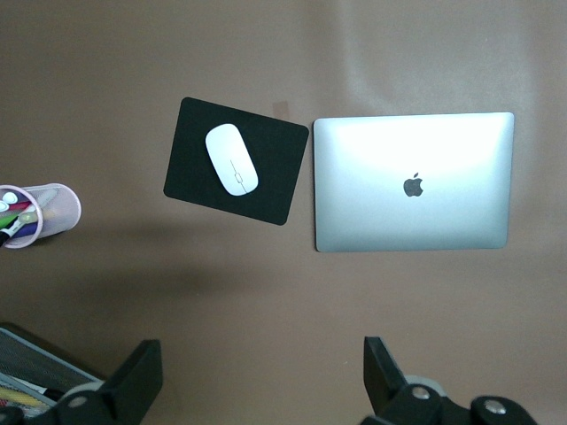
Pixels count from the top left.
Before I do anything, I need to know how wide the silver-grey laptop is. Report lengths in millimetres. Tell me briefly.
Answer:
209 millimetres wide.
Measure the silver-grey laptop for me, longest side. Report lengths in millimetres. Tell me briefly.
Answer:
Roughly 302 millimetres at its longest.
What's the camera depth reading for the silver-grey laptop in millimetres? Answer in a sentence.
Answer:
The camera is 534 millimetres from the silver-grey laptop.
